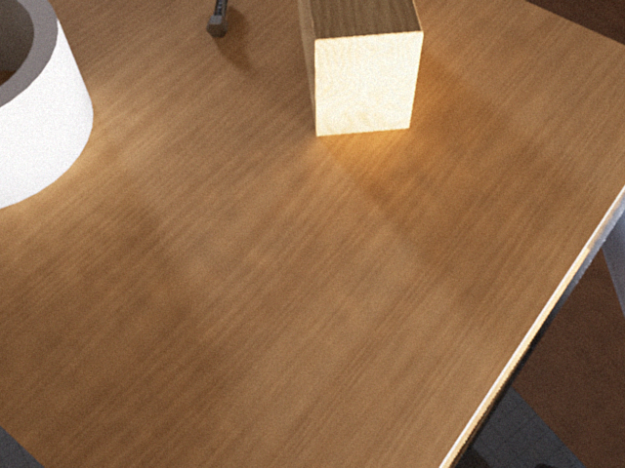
Q: Distance from camera to the block at <360, 62>: does it exceed 70 cm? Yes or no?
A: No
Q: In this image, which is closer: the spot at pixel <207, 237> or the spot at pixel <13, 54>?
A: The spot at pixel <207, 237>, it seems.
Q: Say how far the spot at pixel <13, 54> is from the block at <360, 62>. [centimetres]
A: That's roughly 16.9 cm.
Q: How far does the camera sit from the bolt at <218, 20>? [centimetres]
A: Somewhere near 33.7 cm.
Q: Who's farther from the camera here, the spot at pixel <322, 442> or the spot at pixel <112, 258>?
A: The spot at pixel <112, 258> is more distant.
Q: If you measured from the camera, how much farther would the spot at pixel <105, 172> be than the spot at pixel <165, 379>? [centimetres]
A: Something like 5.3 cm.
Q: Please tell me the depth of the spot at pixel <4, 132> as seen from the camera. [centimetres]
A: The camera is 26.1 cm from the spot at pixel <4, 132>.
